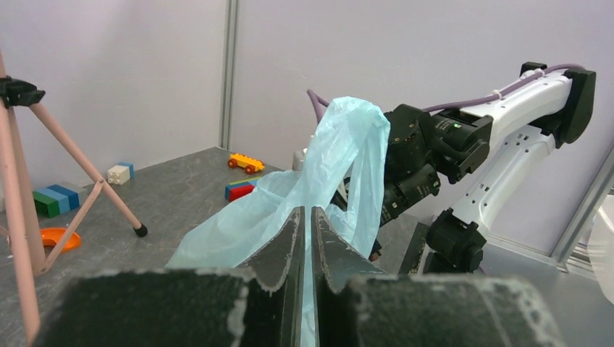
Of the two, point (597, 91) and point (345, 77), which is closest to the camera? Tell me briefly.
For point (597, 91) versus point (345, 77), closer to the camera is point (597, 91).

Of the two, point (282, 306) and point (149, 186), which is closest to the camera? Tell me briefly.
For point (282, 306) versus point (149, 186), closer to the camera is point (282, 306).

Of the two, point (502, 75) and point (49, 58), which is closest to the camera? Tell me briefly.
For point (502, 75) versus point (49, 58), closer to the camera is point (49, 58).

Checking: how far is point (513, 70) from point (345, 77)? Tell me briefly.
The estimated distance from point (345, 77) to point (513, 70) is 0.399m.

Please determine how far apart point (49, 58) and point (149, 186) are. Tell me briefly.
In the real scene, point (49, 58) and point (149, 186) are separated by 0.321m, point to point.

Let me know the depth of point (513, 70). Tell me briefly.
The distance from the camera to point (513, 70) is 0.690m.

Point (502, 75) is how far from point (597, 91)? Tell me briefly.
The estimated distance from point (502, 75) to point (597, 91) is 0.178m.

